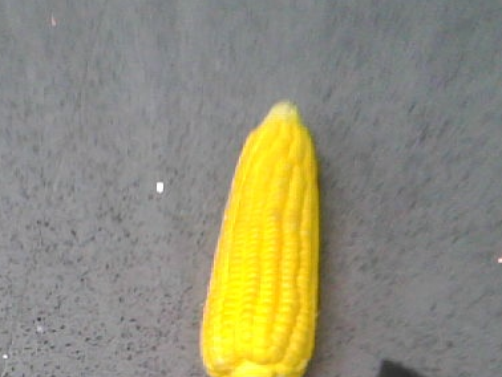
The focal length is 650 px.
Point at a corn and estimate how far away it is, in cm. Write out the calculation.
Position in the image: (259, 313)
Opposite edges: (218, 243), (317, 254)
Apparent size = √((317 − 218)² + (254 − 243)²) = 100 px
Actual size ≈ 4.7 cm
Distance = focal length × actual size / apparent size = 650 × 4.7 / 100 = 30.6 cm
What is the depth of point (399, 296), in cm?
33.6
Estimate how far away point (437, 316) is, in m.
0.33
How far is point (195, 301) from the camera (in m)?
0.34
